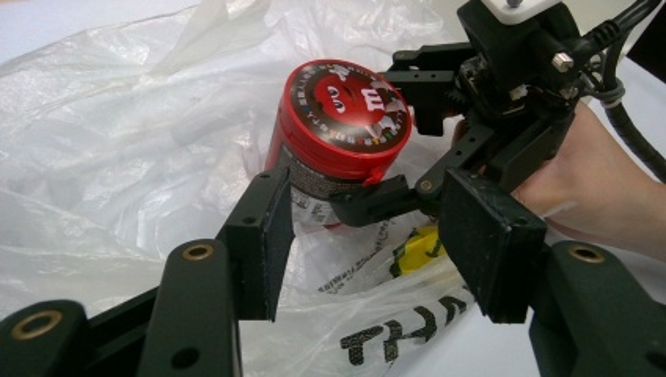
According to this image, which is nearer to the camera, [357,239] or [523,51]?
[523,51]

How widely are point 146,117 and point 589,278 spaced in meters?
0.210

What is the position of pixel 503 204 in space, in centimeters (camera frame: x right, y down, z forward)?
(4.0, 0.4, 8.0)

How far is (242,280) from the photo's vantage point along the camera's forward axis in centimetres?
7.9

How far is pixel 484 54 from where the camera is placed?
0.159 metres

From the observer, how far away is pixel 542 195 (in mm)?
187

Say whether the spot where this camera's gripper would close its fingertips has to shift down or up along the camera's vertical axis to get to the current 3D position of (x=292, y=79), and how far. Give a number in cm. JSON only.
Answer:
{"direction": "up", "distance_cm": 5.3}

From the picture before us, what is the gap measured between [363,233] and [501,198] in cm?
12.8

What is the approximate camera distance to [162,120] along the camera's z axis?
0.197m

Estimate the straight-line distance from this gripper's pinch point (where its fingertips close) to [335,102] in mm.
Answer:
61

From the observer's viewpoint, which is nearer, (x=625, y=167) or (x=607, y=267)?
(x=607, y=267)

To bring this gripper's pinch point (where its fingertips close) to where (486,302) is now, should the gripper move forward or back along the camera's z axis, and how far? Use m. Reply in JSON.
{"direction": "back", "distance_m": 0.033}

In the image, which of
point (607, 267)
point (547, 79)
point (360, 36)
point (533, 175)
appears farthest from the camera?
point (360, 36)

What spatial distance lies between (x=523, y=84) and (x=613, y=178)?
90 mm

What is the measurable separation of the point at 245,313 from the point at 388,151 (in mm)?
97

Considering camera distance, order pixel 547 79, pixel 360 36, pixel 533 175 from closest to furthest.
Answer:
pixel 547 79 < pixel 533 175 < pixel 360 36

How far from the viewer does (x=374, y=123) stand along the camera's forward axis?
0.157 m

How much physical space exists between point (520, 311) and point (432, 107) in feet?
0.498

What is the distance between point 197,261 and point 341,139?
0.092 meters

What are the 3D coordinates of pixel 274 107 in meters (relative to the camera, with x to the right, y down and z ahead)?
(-0.040, -0.055, 0.231)

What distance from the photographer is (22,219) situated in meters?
0.139

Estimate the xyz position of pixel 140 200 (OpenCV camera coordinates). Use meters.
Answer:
(-0.102, 0.006, 0.179)

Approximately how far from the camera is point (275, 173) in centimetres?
10.2

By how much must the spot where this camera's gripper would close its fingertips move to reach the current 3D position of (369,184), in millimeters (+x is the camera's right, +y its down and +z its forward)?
(8, -4, 55)

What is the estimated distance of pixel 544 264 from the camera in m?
0.070

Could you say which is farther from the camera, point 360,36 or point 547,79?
point 360,36

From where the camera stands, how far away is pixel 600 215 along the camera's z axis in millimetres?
200
